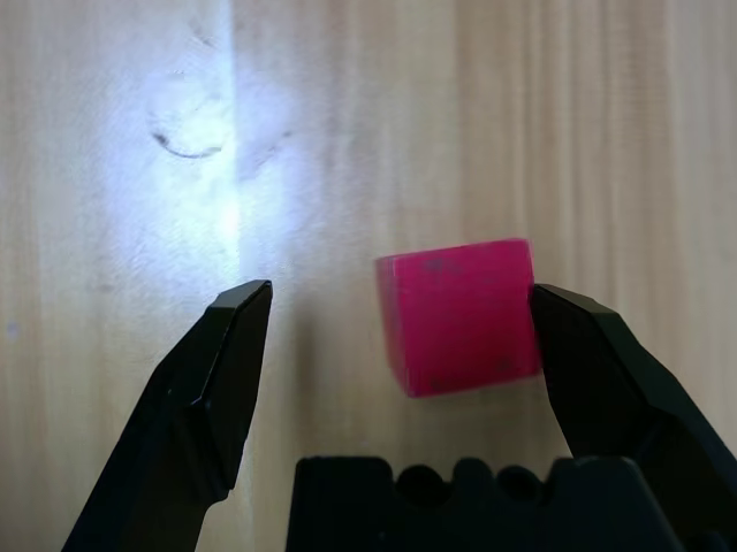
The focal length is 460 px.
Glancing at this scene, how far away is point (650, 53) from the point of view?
17.4 cm

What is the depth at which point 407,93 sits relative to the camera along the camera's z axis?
0.167 m

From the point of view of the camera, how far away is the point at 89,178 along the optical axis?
15.6 cm

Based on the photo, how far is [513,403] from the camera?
16.7 cm

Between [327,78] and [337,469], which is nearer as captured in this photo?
[337,469]

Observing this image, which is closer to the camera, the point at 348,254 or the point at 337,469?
the point at 337,469

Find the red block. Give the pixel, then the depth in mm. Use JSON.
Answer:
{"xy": [461, 312], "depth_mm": 120}

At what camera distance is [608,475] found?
2.44 inches

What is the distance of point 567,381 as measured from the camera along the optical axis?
0.355 ft

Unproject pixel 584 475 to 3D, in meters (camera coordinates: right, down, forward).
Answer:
(0.031, 0.028, 0.062)

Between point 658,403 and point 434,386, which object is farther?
point 434,386

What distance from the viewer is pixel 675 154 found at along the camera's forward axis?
17.4 centimetres

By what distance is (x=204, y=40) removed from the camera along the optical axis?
161mm

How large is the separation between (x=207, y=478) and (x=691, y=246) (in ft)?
0.608

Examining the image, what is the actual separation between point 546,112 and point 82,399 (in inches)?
7.70

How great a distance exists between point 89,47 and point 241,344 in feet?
0.426

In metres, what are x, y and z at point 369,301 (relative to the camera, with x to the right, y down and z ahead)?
(0.003, 0.010, 0.164)

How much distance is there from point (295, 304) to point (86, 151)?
0.293ft
